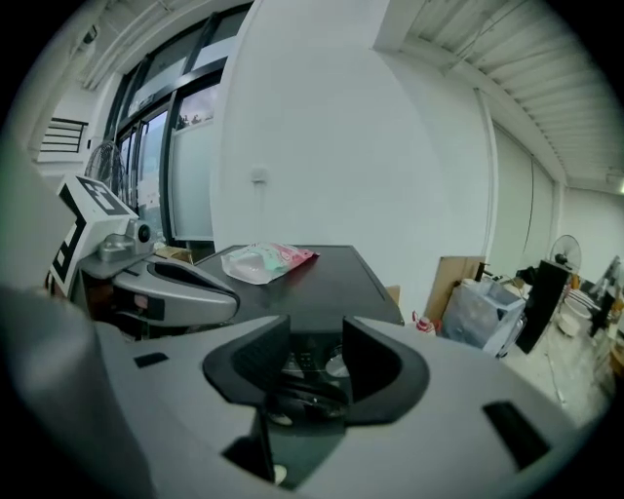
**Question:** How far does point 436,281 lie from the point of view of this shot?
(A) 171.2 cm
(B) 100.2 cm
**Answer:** B

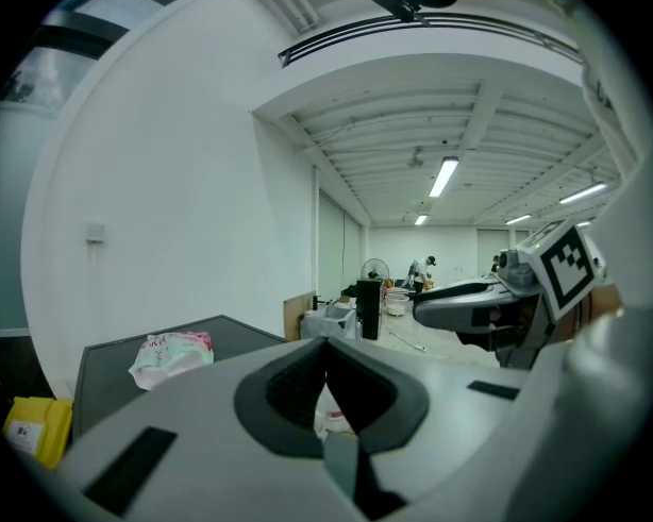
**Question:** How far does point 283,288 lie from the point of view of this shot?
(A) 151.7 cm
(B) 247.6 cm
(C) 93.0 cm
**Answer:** A

